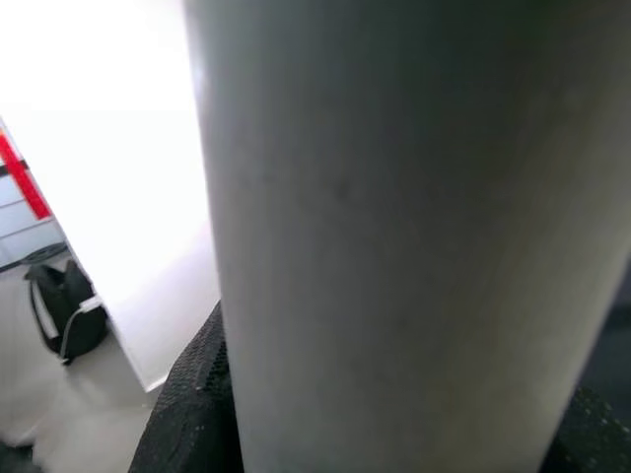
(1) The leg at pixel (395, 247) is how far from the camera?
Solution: 1.8 inches
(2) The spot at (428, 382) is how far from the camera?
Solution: 2.1 inches
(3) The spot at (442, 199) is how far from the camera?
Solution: 1.7 inches
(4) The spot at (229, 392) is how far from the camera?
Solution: 2.5 inches
